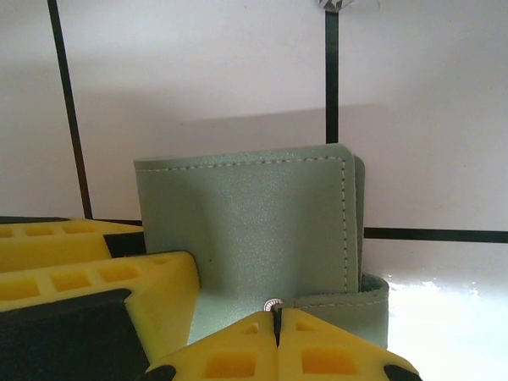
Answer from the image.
The distance separating the card holder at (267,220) from the fingertips is three centimetres.
